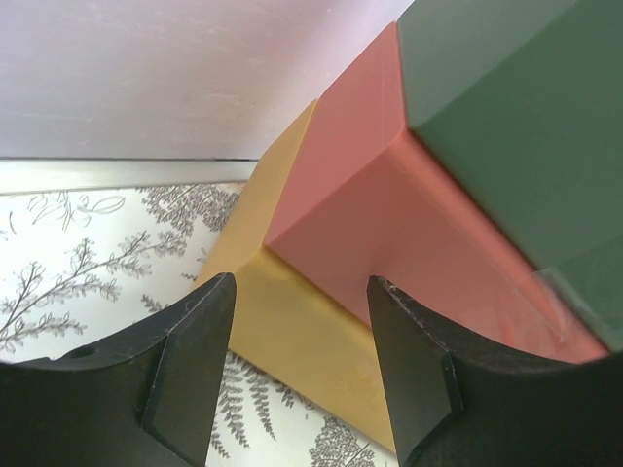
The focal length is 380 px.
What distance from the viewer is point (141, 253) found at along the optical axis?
0.209 m

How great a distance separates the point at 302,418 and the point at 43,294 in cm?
15.2

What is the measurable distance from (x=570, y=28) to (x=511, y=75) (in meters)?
0.015

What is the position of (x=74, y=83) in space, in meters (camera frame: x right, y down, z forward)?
(-0.115, -0.077, 0.189)

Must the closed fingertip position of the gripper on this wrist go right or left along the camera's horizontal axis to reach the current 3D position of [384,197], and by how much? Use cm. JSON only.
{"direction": "right", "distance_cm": 2.8}

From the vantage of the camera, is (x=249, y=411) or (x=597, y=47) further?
(x=249, y=411)

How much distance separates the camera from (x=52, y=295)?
0.549 ft

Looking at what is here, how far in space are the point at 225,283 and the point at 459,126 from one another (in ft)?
0.301

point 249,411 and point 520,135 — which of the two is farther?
point 249,411

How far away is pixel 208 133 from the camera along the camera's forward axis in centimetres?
28.7

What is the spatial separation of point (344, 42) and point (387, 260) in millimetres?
221

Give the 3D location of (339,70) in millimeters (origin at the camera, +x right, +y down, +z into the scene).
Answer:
(30, -141, 321)

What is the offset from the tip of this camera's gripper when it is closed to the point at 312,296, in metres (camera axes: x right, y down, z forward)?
(0.005, 0.007, 0.014)

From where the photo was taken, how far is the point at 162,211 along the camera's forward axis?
0.233 meters

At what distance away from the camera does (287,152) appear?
23.7cm

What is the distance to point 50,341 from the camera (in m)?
0.158

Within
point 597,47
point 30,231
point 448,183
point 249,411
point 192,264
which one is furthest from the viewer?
point 192,264

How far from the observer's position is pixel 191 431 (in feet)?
0.317

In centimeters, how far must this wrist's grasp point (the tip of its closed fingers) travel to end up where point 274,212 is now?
3.9

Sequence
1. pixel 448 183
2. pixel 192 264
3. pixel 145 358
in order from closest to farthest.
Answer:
pixel 145 358, pixel 448 183, pixel 192 264

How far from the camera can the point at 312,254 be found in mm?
152

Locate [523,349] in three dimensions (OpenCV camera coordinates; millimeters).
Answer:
(90, 46, 156)

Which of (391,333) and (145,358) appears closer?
(145,358)

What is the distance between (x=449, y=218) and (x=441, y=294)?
0.036m

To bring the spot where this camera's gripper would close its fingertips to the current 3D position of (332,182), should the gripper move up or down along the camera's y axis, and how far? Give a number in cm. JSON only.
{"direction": "up", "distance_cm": 3.8}

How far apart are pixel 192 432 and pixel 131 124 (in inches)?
7.77

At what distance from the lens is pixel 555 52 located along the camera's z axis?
0.096m
